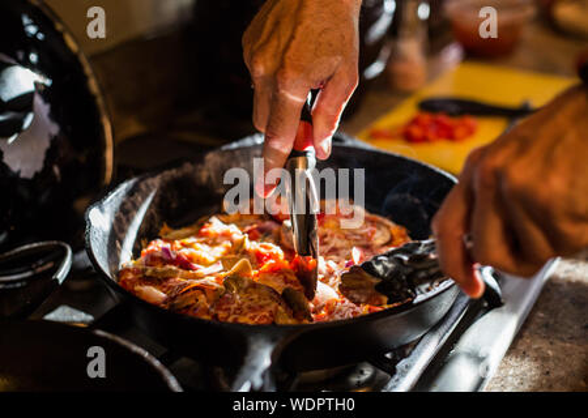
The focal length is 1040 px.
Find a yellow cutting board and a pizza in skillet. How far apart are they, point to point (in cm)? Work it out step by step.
Yellow cutting board: pixel (468, 88), depth ≈ 128.9 cm
Pizza in skillet: pixel (255, 268), depth ≈ 80.6 cm
Gap across the image ≈ 31.5 cm
Depth gap = 128.9 - 80.6 = 48.3 cm
Distance = √(gap across the image² + depth gap²) = √(31.5² + 48.3²) = 57.7 cm
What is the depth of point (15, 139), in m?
0.80
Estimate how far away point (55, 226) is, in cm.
84.3
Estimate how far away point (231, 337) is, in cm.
66.8
